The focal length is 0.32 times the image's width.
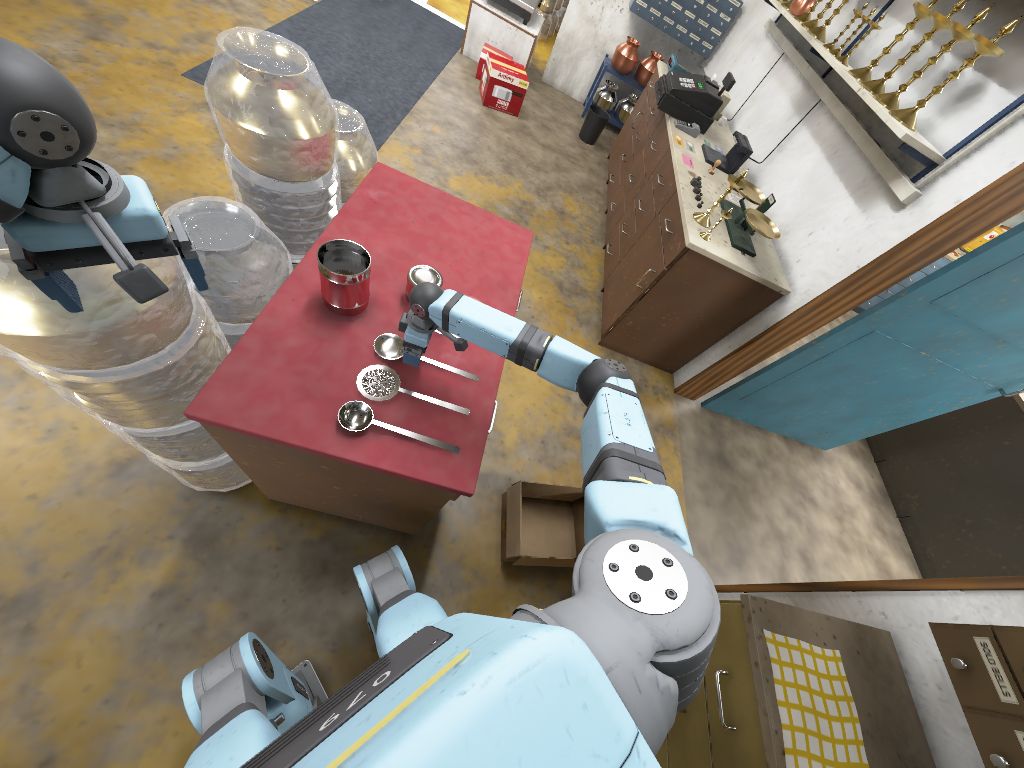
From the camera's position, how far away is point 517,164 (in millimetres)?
3123

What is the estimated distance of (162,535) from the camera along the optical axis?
3.950ft

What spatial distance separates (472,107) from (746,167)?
238.3 cm

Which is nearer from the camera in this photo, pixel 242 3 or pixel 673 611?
pixel 673 611

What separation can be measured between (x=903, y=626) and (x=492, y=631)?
5.030ft

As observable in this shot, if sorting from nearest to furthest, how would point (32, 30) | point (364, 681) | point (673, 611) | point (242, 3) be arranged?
point (673, 611)
point (364, 681)
point (32, 30)
point (242, 3)

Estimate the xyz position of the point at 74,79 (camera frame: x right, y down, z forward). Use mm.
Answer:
(-2347, -1633, 1945)

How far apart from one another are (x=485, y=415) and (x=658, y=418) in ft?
5.45

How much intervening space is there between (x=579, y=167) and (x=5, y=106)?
12.829 ft

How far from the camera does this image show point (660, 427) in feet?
7.32

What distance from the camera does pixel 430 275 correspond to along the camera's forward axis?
3.220 feet

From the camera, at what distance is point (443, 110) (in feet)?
10.24

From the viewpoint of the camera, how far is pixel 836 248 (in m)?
1.68

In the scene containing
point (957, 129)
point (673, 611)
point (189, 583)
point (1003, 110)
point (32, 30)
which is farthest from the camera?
point (32, 30)

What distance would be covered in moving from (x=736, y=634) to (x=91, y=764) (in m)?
1.73

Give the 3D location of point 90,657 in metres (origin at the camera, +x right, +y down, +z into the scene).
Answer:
(-1.196, 0.776, 1.029)

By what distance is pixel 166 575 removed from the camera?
116.2cm

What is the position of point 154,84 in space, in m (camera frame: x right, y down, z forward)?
(-2.094, -1.755, 2.124)

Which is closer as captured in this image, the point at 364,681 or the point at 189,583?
the point at 364,681

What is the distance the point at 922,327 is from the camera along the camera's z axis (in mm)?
1655

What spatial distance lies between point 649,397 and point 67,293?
2.38m

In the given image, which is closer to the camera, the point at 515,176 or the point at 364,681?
the point at 364,681

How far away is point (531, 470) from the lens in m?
1.79
